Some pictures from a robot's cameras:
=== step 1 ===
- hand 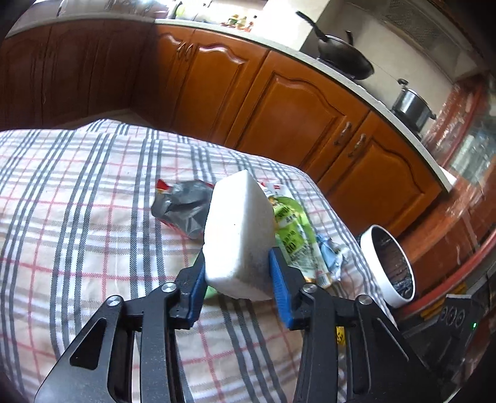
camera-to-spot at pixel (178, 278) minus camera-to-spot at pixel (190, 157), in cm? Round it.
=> Approx. -20 cm
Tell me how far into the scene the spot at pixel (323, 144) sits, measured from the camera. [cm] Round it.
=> Approx. 67 cm
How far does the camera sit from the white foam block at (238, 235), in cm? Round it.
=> Approx. 10 cm
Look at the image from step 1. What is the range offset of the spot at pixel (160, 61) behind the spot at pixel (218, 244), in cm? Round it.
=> Approx. 75 cm
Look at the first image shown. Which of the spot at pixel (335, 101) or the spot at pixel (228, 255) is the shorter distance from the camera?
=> The spot at pixel (228, 255)
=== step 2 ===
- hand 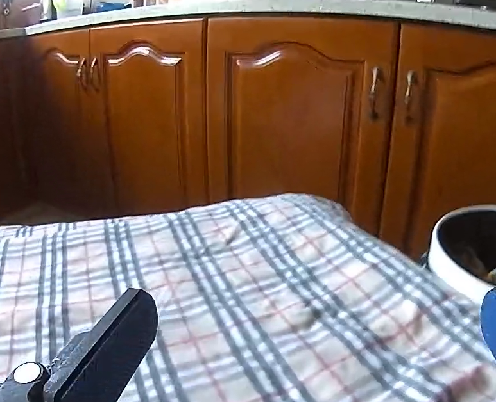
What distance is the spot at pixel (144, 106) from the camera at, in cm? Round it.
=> Approx. 108 cm
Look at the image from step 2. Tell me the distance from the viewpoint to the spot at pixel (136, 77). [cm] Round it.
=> Approx. 106 cm
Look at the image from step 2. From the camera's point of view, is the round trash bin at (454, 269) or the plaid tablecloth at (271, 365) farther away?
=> The round trash bin
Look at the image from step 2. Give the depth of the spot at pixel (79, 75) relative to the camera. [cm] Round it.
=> Approx. 118 cm
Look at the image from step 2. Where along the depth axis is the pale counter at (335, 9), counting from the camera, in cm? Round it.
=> Approx. 72 cm
